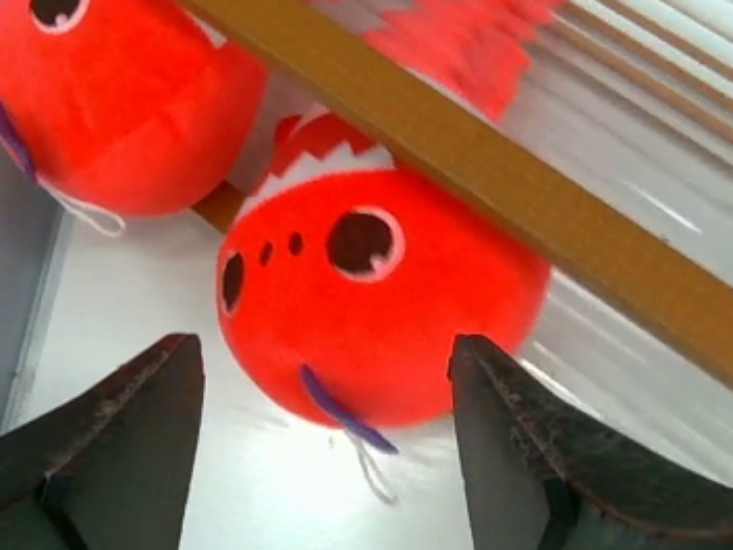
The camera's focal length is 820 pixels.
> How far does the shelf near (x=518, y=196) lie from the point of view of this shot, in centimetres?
21 centimeters.
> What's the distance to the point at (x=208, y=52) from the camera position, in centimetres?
29 centimeters.
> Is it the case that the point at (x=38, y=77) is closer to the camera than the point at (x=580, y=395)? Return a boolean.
True
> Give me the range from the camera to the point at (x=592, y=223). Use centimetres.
21 centimeters.
